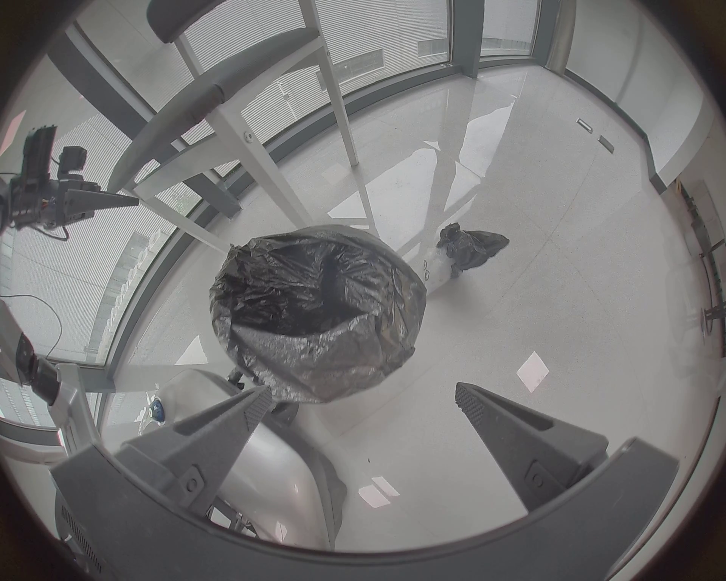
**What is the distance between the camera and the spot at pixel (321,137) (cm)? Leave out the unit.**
67.2

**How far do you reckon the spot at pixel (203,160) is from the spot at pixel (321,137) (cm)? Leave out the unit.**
68.9

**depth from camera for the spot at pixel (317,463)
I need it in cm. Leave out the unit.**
25.9

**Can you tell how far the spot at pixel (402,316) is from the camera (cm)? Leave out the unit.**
22.3

